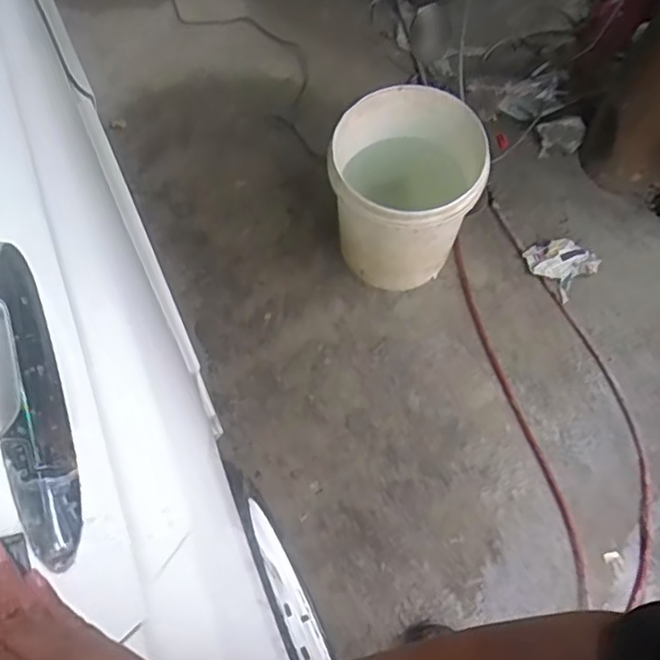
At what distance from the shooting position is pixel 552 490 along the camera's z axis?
135.0 cm

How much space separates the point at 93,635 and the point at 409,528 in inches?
41.56

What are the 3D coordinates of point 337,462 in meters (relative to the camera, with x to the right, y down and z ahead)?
(0.017, 0.290, 1.375)

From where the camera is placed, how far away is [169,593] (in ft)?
1.515

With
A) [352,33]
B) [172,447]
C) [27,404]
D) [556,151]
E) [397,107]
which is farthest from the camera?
[352,33]

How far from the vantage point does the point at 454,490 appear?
1.368m

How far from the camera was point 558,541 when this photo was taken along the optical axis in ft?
4.322

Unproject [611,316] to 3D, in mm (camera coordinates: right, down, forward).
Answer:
(659, -31, 1470)

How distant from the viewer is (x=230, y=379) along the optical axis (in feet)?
4.839

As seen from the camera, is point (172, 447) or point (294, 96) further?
point (294, 96)

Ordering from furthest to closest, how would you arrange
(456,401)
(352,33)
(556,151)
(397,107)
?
(352,33) > (556,151) > (456,401) > (397,107)

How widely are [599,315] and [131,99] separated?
4.668ft

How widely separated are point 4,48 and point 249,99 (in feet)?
3.573

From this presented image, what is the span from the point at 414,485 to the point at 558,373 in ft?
1.389

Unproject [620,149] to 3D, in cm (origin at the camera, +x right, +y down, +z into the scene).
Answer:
(69.1, -43.0, 149.1)

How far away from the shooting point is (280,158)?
1.749 metres

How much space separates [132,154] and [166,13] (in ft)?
1.460

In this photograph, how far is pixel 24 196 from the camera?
0.571m

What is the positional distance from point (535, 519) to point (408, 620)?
338mm

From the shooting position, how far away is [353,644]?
1241mm

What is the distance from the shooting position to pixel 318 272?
5.013 feet

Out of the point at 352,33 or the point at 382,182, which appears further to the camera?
the point at 352,33
